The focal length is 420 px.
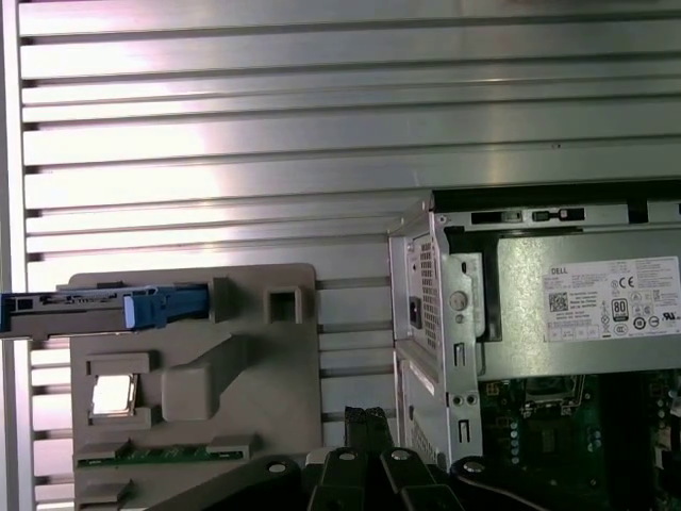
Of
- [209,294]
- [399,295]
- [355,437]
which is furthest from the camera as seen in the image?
[399,295]

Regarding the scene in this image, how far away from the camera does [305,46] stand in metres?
0.386

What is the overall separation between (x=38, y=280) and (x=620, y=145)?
0.551 meters

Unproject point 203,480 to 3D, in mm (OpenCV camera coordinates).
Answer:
(-119, 192, 363)

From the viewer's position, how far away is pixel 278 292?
0.341 metres

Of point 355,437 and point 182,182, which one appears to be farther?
point 182,182

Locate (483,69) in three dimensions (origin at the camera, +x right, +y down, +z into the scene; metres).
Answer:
(0.134, -0.178, 0.391)

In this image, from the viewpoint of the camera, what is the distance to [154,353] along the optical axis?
1.202 feet

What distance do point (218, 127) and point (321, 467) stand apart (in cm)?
34.1

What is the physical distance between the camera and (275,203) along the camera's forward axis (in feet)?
1.254

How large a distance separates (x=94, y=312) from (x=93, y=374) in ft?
0.565

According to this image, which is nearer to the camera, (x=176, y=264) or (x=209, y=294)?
(x=209, y=294)

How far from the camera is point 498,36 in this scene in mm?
391

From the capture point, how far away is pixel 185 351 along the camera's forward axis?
36.7 centimetres

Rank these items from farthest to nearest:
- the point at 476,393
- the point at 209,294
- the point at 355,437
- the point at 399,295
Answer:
the point at 399,295 > the point at 209,294 > the point at 476,393 > the point at 355,437

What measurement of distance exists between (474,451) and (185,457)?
247mm

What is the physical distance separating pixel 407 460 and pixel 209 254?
0.304m

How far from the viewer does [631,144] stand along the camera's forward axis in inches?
15.45

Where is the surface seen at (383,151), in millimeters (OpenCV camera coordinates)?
(39, -99, 386)

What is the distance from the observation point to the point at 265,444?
0.369 m

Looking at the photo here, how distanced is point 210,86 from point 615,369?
38.0 cm

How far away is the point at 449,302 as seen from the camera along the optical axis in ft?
0.689

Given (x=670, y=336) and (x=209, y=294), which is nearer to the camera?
(x=670, y=336)
